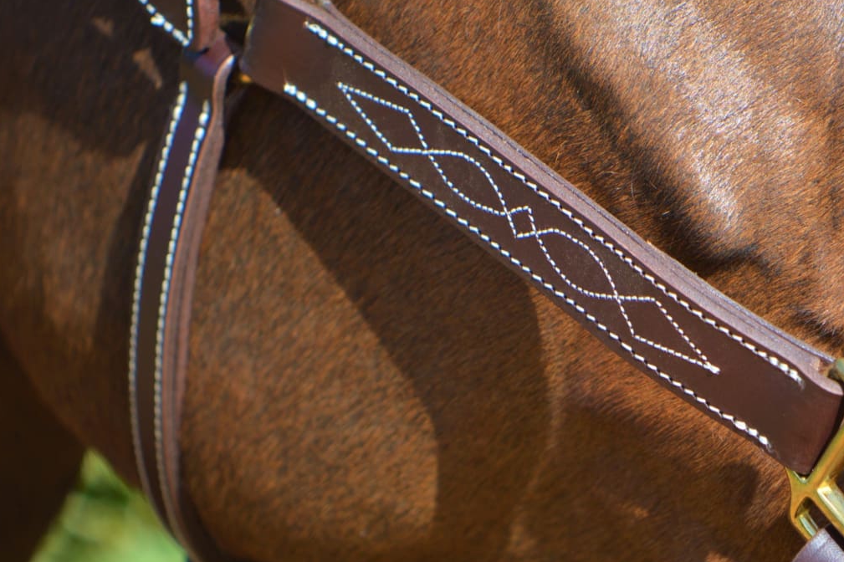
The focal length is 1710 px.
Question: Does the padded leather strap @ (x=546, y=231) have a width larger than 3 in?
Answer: no

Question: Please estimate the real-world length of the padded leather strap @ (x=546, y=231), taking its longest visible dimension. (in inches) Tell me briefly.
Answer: The estimate for the length of the padded leather strap @ (x=546, y=231) is 7.2 in.

